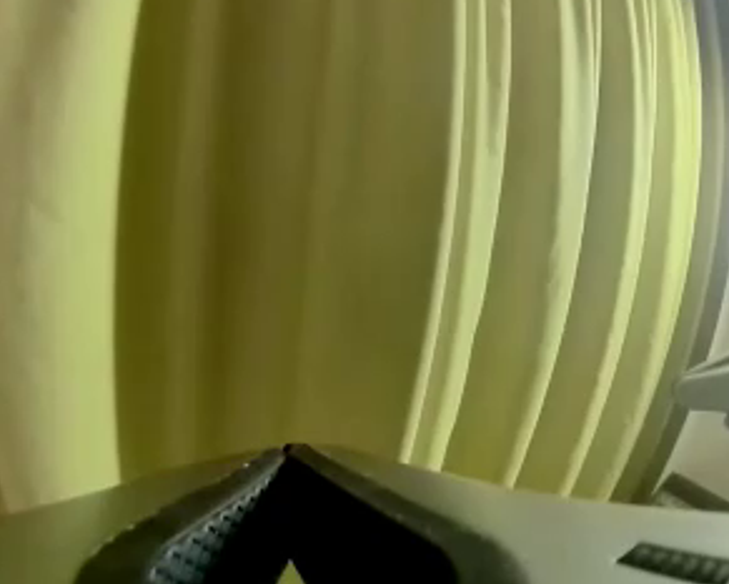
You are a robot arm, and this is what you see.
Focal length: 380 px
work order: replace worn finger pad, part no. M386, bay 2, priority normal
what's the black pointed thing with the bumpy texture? it looks like part of the gripper holding the camera.
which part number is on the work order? M386
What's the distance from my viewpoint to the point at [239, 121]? Roughly 37 cm from the viewpoint.
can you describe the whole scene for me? most of the view is filled by something yellow-green with long vertical bands, some bright and some in shadow, which curve toward the right. a black, textured gripper part pokes up at the bottom, and there are some pale grey bits at the right edge.
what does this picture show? it's a close-up of a yellowish surface with tall vertical folds or ridges, with dark gripper parts at the bottom.
